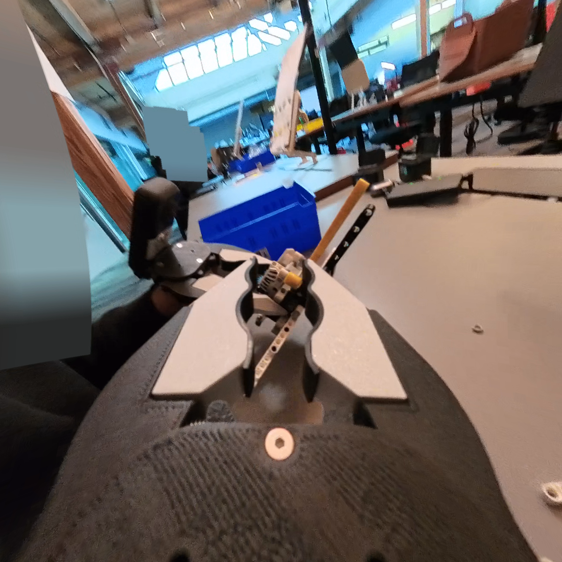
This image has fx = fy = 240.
Operator: is the blue bin at (261,222) closer than 1 m to the camera
Robot: Yep
Operator: How far is it from the spot at pixel (484,134) over to the blue bin at (261,222)? (in m)
Robot: ~3.83 m
Operator: Could you tell me how far apart the spot at pixel (270,29) and the spot at pixel (339,371) really are? (in m)
Robot: ~7.16 m
Operator: State how much farther from the camera the spot at pixel (146,8) is than the spot at pixel (484,134). (in m)
Robot: ~1.31 m
Operator: How far do you reckon the spot at pixel (539,199) is from the spot at pixel (103,78)? (in m)
Robot: ~6.74 m
Operator: Need depth of the spot at pixel (103,78) from the camera. (in m)
Robot: ~4.50 m
Operator: How far is the spot at pixel (270,29) beyond the spot at pixel (234,497) as seen from the camera? (in m)
Robot: ~4.88 m
Operator: What's the z-distance of the spot at pixel (539,199) from the camera? (in m)
Robot: ~0.37 m
